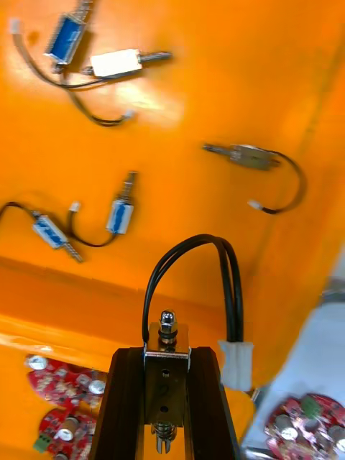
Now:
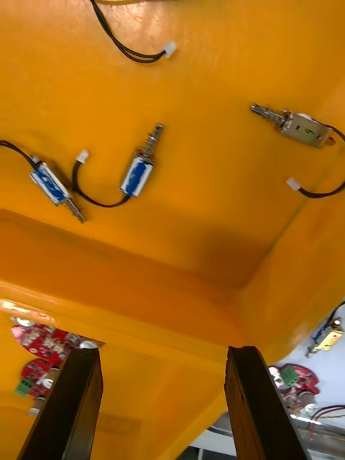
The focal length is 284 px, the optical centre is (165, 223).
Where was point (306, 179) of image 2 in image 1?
[269, 199]
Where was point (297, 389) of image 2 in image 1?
[325, 425]
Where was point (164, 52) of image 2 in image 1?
[124, 116]
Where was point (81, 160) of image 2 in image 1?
[73, 209]
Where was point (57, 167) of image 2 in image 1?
[55, 217]
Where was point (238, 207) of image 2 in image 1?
[214, 232]
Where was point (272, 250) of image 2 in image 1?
[255, 270]
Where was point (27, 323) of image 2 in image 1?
[40, 367]
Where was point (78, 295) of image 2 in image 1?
[75, 326]
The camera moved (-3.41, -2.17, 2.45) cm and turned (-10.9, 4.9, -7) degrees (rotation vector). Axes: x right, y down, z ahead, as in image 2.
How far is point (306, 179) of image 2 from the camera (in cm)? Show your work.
In image 1: (269, 199)
Lens distortion: small
With the camera's turn undone = (269, 199) rotated by (10.9, -4.9, 7) degrees = (250, 156)
Shift in x = 250 − 306 = -56 px
Pixels from centre = 250 − 165 = 85 px
Depth = (focal length × move right − pixels from centre × move ahead) / shift = (284 × (-3.41) − 85 × 2.45) / (-56) = (-968.44 − 208.25) / (-56) = -1176.69 / (-56) = 21.0 cm
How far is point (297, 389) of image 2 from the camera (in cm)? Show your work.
In image 1: (325, 425)
Lens distortion: too large to triangulate
Depth by eye ≈ 33.0 cm
